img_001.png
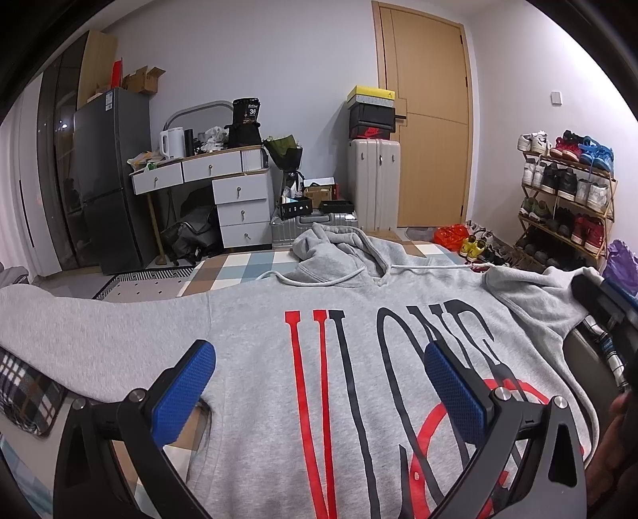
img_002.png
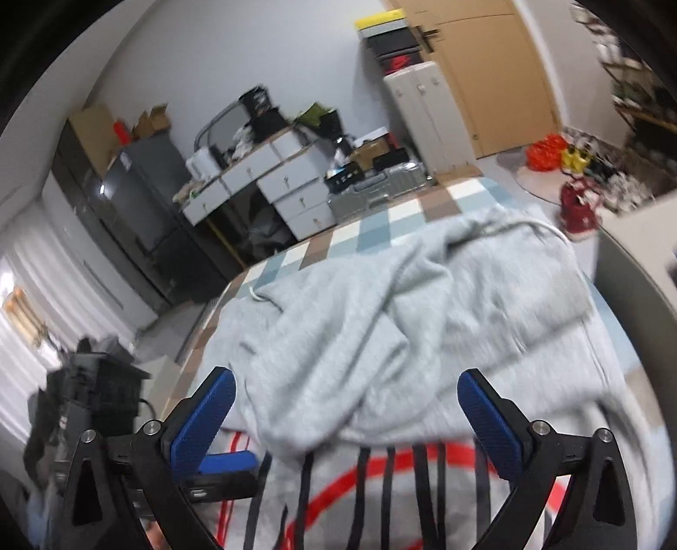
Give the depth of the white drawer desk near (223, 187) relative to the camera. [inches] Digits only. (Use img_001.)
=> 49.3
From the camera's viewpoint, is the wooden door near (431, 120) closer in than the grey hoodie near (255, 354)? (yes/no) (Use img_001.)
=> No
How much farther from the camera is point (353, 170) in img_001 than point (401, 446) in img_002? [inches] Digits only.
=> 46.9
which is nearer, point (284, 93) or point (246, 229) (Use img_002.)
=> point (284, 93)
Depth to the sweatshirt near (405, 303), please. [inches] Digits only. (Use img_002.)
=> 9.7
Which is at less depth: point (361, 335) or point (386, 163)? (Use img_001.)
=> point (361, 335)
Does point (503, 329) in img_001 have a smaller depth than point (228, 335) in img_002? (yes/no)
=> Yes
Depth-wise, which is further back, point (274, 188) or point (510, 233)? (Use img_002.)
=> point (274, 188)
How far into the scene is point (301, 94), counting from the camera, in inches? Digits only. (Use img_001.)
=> 54.6
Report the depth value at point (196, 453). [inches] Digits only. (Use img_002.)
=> 2.6
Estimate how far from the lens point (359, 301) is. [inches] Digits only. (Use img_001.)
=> 15.6
